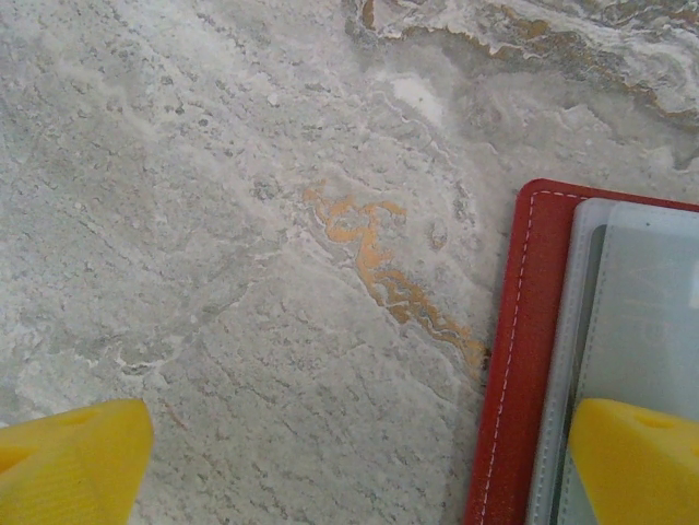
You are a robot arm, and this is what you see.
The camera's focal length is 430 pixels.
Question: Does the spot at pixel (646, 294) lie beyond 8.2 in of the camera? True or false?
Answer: False

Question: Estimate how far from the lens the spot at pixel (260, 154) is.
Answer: Approximately 4.7 in.

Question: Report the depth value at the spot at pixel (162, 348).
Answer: Roughly 4.5 in.

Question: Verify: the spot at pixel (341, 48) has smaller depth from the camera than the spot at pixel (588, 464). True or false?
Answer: False

